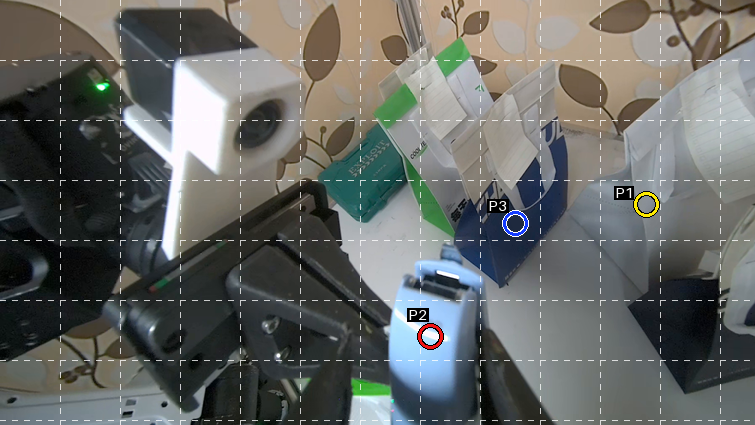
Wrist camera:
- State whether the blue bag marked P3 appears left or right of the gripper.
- right
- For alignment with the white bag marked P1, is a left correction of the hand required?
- no
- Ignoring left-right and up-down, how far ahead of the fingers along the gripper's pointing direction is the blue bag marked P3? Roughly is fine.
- 30 centimetres
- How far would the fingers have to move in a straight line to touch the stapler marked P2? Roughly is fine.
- 2 centimetres
